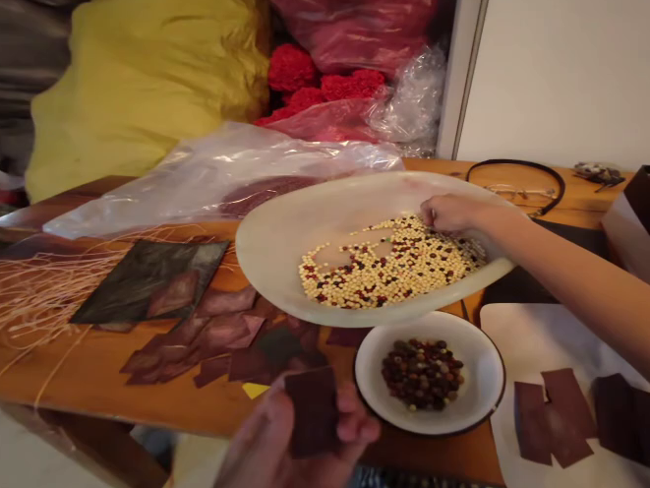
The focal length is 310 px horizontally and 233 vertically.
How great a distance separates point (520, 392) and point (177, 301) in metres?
0.352

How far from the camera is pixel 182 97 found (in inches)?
29.93

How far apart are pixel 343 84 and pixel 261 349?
764 mm

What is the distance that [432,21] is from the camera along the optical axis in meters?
0.595

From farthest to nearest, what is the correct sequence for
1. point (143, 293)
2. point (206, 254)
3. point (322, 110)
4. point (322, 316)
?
point (322, 110)
point (206, 254)
point (143, 293)
point (322, 316)

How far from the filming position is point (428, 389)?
0.816 ft

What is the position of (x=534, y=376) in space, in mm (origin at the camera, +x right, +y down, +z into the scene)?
(168, 143, 235)

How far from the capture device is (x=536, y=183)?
504mm

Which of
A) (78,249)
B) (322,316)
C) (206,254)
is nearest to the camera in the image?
(322,316)

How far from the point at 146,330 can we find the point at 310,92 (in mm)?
745

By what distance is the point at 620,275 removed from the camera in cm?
18.6

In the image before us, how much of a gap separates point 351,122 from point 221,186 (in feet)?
1.296

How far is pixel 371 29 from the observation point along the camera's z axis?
24.43 inches

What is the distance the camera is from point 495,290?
1.165 ft

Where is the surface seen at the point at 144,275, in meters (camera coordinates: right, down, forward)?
(-0.209, 0.046, 0.438)

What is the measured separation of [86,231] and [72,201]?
0.129 m

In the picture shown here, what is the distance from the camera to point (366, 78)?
704 millimetres

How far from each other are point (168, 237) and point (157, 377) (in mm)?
260

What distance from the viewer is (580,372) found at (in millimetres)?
234

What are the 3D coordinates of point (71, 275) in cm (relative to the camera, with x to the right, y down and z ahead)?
(-29.7, 4.6, 46.2)

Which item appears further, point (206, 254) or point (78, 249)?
point (78, 249)

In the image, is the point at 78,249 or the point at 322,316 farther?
the point at 78,249
